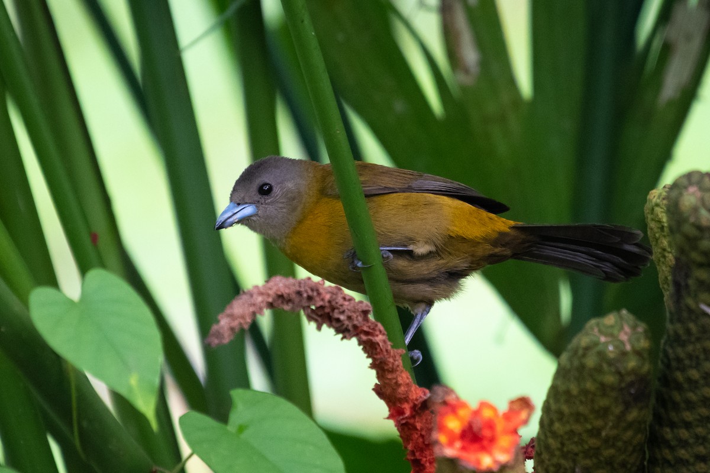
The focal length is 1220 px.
Edge to edge, the bird at <413, 230> spans 6 cm.
Relative to the camera, the bird at <413, 230> sits at a depth of 46 cm.
Measured along its longest side, the bird at <413, 230> is about 16 cm.
